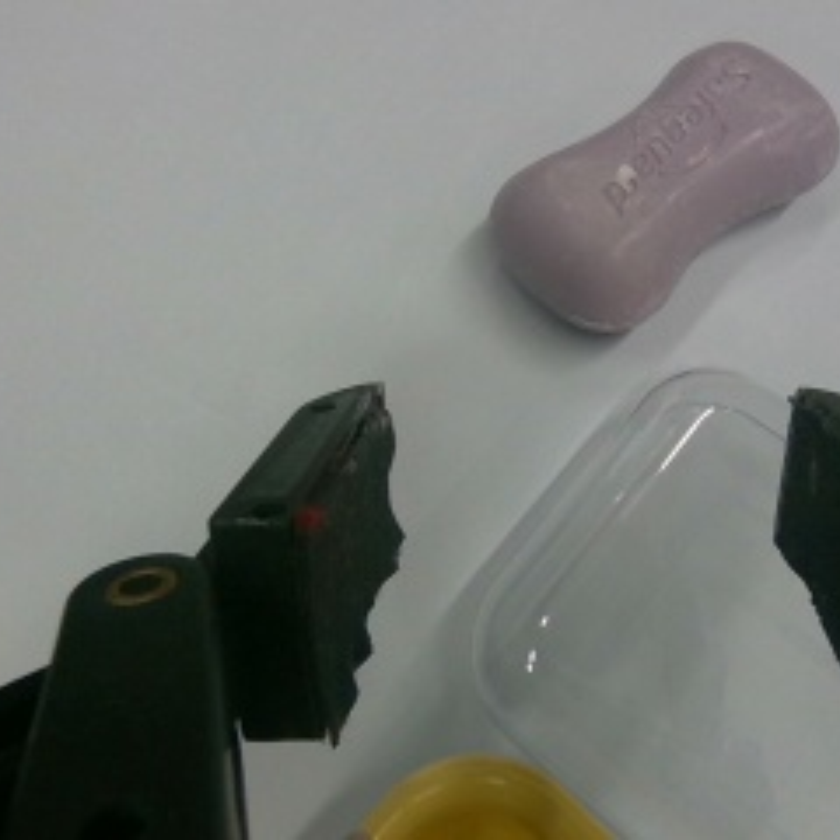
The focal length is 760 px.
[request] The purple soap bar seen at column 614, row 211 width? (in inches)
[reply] 1.5 in.
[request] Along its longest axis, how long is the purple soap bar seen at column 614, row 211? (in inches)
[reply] 3.5 in.
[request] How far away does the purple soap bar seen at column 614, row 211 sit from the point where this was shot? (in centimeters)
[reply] 18.0 cm.
